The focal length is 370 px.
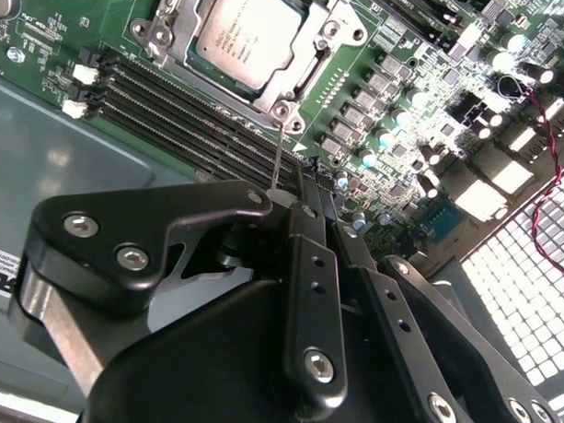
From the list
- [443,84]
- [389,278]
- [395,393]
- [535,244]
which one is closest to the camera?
[395,393]

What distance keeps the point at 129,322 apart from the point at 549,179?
7.90 inches

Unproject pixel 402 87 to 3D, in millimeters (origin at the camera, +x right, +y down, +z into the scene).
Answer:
(64, -66, 192)

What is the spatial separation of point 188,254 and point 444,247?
177 mm

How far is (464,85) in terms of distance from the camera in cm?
19.1

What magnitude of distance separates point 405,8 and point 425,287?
5.25 inches

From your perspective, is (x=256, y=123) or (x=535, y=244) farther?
(x=256, y=123)

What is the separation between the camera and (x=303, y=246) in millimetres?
97

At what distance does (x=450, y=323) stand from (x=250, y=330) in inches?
2.25

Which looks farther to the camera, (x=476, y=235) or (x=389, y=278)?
(x=476, y=235)

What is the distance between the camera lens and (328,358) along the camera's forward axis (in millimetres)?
66

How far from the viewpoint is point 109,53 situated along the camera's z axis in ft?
0.59

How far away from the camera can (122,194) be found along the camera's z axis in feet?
0.28

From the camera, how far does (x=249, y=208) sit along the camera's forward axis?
0.11 meters

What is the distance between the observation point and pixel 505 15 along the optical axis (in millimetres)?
172

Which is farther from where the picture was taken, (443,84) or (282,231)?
(443,84)

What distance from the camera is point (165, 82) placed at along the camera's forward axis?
7.59 inches

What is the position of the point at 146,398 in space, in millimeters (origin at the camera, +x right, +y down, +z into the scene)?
(-20, 28, 54)

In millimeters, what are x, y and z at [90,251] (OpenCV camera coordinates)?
(-36, 7, 68)

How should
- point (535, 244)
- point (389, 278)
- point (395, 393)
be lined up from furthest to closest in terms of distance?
point (535, 244) > point (389, 278) > point (395, 393)

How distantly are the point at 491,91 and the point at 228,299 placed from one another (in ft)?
0.61

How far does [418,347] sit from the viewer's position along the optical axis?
78 mm

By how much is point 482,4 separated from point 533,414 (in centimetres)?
16.0
